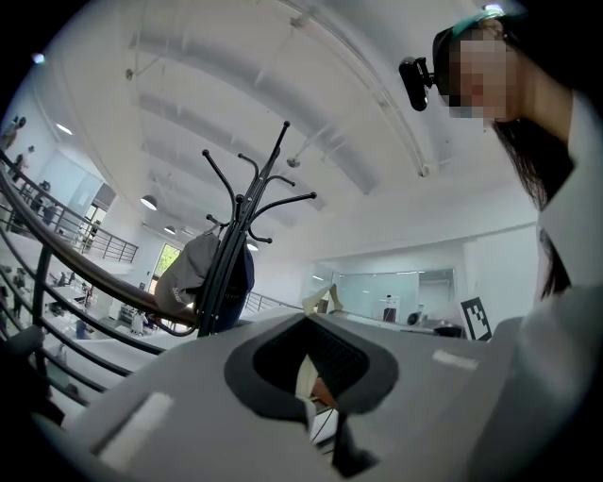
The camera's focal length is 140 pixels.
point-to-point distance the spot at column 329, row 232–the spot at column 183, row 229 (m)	5.5
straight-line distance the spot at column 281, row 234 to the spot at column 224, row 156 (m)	3.2
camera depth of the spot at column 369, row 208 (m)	2.8
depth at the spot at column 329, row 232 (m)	3.4
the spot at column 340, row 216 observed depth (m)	3.4
